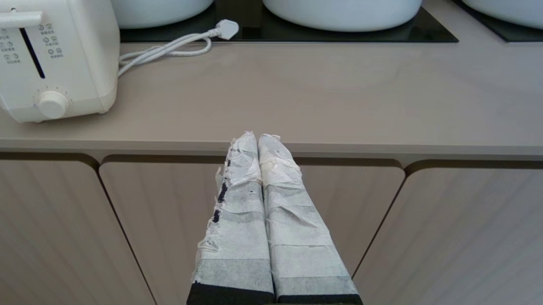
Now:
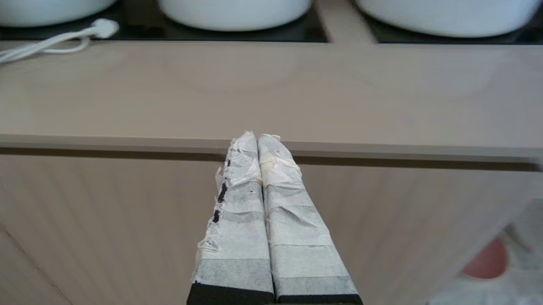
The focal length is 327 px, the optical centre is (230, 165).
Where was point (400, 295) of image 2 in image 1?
[513, 297]
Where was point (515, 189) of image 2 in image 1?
out of view
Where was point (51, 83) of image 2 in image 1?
[194, 87]
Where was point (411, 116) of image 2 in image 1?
out of view
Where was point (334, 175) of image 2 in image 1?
[510, 178]
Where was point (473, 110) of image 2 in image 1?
out of view
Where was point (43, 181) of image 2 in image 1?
[197, 189]
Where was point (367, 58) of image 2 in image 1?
[504, 57]
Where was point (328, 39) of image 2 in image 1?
[453, 39]
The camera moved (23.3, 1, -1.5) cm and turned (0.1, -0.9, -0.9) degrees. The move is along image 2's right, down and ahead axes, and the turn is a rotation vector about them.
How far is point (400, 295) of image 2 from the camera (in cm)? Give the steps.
In image 1: (513, 297)
Lens distortion: small
With the camera's turn undone = (513, 297) rotated by (-0.1, 0.9, 0.9) degrees = (520, 304)
Disparity in x = 520 - 400 = 120 px
Pixels from centre = 520 - 230 = 290 px
Depth = (focal length * move right - pixels from centre * move ahead) / disparity = (327 * 23.3 - 290 * (-1.5)) / 120 = (7619.1 - (-435)) / 120 = 8054.1 / 120 = 67.1 cm
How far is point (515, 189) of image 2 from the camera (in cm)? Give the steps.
In image 1: out of view, so can't triangulate
Estimated depth ~ 43.6 cm
